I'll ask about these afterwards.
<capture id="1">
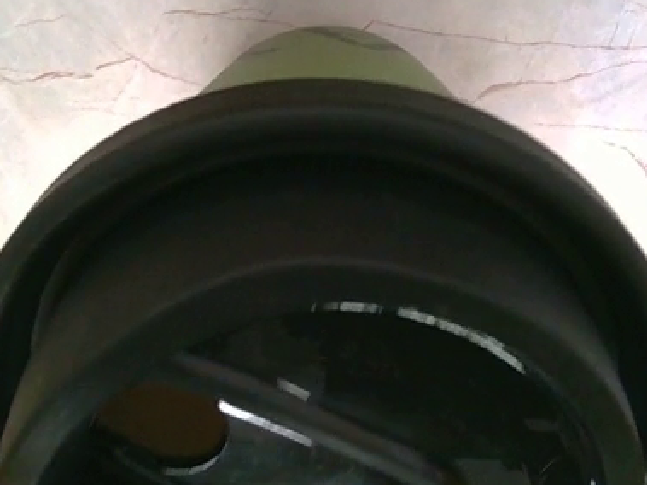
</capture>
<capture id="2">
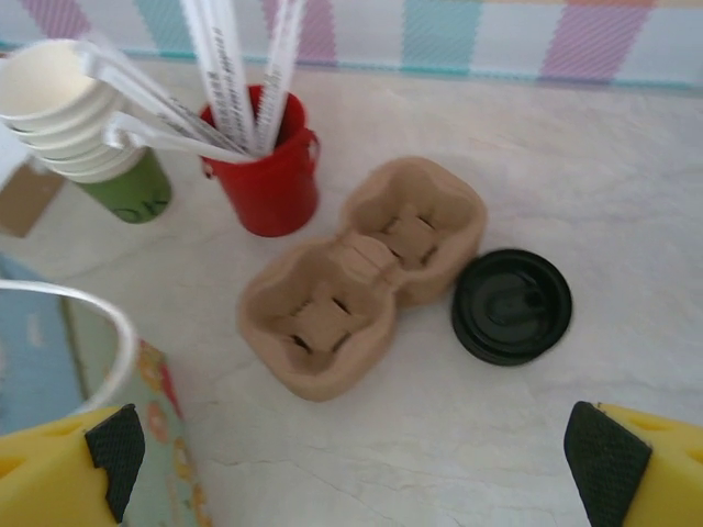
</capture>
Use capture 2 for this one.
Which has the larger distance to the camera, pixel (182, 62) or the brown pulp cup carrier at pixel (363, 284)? Pixel (182, 62).
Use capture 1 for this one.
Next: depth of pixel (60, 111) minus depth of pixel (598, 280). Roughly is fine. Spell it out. Ten centimetres.
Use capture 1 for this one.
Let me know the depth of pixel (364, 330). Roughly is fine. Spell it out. Six centimetres.
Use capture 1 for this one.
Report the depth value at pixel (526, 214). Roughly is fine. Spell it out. Seven centimetres.
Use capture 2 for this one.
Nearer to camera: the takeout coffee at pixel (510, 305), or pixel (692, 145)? The takeout coffee at pixel (510, 305).
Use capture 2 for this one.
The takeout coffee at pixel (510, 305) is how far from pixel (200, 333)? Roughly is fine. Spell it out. Twenty-eight centimetres.
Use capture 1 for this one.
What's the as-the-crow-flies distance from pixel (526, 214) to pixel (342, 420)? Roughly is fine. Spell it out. Three centimetres.
